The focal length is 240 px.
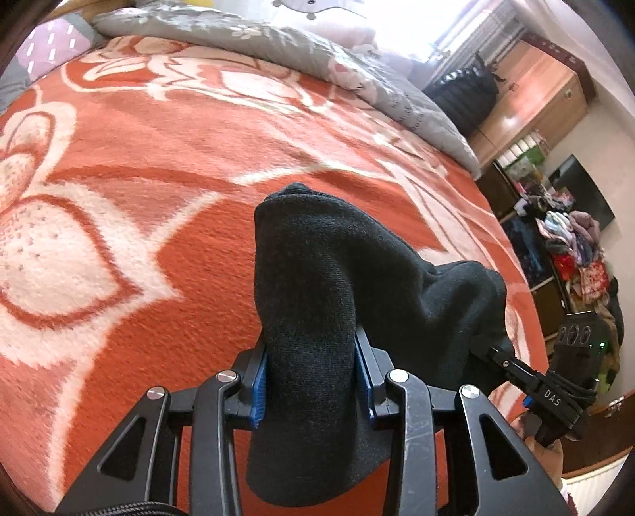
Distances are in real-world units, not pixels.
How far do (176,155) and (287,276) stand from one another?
0.854ft

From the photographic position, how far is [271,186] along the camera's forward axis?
0.958 ft

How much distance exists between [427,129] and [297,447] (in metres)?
1.026

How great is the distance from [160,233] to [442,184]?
69.1cm

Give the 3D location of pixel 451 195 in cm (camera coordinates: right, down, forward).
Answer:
(39.5, -19.9, 60.2)

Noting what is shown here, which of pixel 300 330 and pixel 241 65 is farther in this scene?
pixel 241 65

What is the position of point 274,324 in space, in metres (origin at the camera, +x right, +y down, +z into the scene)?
(-0.016, 0.024, 0.098)

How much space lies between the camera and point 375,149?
1.649ft

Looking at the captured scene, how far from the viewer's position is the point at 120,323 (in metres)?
0.148

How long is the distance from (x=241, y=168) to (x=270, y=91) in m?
0.321

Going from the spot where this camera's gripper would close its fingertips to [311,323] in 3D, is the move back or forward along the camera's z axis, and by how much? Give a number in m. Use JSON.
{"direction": "back", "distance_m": 0.035}

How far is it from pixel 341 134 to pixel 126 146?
16.15 inches

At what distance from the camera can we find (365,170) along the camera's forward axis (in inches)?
16.69

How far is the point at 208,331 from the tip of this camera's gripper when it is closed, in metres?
0.101

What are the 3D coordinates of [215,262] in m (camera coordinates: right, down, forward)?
(-0.091, -0.003, 0.214)

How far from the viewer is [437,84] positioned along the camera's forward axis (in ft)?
4.857

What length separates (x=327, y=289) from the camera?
0.100 meters

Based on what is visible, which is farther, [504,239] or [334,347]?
[504,239]

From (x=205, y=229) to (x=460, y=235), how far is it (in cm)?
51.8

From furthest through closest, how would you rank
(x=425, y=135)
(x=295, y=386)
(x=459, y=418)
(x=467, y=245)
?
(x=425, y=135), (x=467, y=245), (x=295, y=386), (x=459, y=418)

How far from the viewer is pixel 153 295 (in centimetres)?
17.2

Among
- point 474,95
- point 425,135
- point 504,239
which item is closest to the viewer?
point 504,239

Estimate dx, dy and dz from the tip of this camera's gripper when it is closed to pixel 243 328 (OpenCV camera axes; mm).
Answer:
(-59, 19, 66)

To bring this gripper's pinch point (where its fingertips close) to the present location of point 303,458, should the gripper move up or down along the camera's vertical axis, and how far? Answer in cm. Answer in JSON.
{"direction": "down", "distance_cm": 4.4}

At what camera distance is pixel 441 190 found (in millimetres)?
578

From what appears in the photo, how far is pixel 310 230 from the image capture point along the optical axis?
0.348ft
